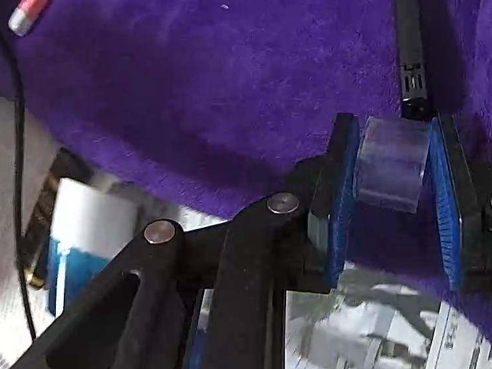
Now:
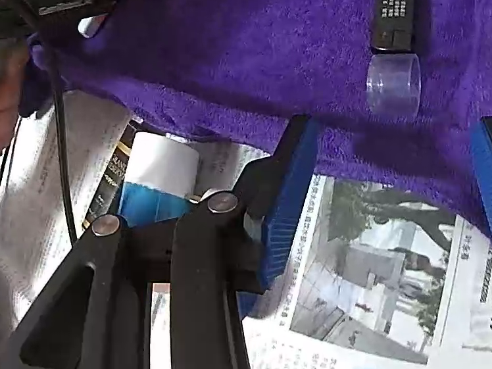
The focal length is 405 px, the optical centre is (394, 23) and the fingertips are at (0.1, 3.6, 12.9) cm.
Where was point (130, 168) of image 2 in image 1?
[56, 219]
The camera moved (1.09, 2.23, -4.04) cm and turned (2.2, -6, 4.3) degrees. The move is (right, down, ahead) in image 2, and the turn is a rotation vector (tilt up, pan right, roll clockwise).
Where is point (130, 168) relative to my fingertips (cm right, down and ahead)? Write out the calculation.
In image 1: (56, 219)
Lens distortion: too large to triangulate
Depth by eye ≈ 15.2 cm
Right of the camera ≈ -12.4 cm
Down from the camera ≈ 6.8 cm
From the fingertips = (right, down, depth) - fingertips = (-12.4, 6.8, 15.2) - (0.1, 3.6, 12.9) = (-12.5, 3.2, 2.3) cm
Between the fingers? no
